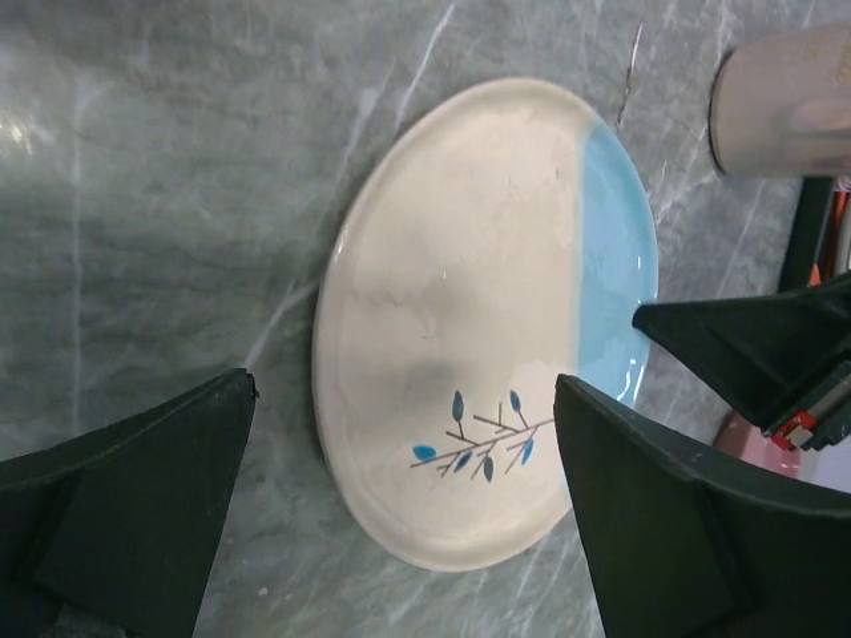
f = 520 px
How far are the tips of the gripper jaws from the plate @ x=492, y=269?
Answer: ~0.083 metres
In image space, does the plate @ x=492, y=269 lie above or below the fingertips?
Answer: above
